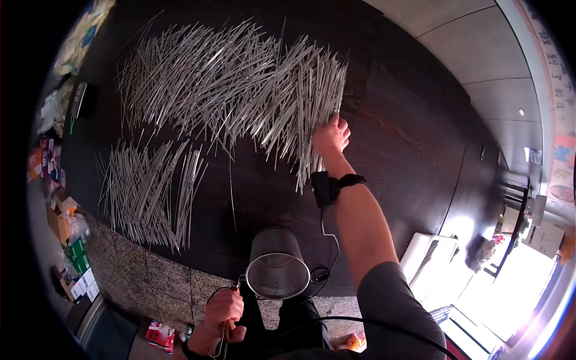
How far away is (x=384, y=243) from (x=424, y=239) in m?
0.516

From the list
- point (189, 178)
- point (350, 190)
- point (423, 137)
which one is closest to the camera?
point (350, 190)

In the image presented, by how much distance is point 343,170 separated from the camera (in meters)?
0.371

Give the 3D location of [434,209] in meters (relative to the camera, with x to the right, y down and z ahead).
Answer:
(0.594, 0.134, 0.709)

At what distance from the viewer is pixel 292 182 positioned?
1.699 feet

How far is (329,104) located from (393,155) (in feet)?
0.950

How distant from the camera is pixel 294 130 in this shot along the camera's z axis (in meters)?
0.495

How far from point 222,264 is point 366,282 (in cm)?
49.5

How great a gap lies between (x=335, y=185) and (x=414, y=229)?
1.907 feet

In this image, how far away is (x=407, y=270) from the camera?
630 mm

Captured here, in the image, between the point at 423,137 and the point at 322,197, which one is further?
the point at 423,137

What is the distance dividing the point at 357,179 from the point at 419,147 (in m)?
0.440

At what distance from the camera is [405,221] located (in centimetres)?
67.4

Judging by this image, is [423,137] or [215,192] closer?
[215,192]

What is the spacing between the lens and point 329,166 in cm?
40.4

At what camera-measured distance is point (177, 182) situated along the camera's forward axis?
0.442 meters

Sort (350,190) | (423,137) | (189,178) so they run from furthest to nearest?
1. (423,137)
2. (189,178)
3. (350,190)

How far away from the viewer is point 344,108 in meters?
0.526

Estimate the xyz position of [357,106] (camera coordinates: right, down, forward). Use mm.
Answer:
(154, -235, 534)

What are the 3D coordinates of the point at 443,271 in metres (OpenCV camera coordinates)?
(0.707, 0.472, 0.681)

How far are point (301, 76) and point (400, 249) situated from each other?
2.578 ft

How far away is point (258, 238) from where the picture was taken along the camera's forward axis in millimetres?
491

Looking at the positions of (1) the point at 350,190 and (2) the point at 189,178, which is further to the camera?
(2) the point at 189,178
